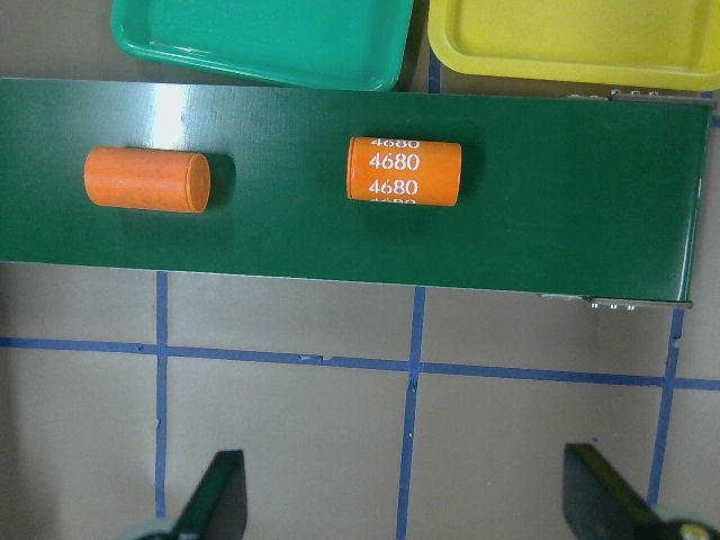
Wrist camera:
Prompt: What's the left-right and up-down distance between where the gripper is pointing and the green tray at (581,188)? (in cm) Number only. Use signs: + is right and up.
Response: (15.5, 9.3)

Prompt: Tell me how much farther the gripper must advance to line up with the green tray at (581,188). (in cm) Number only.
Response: 25.3

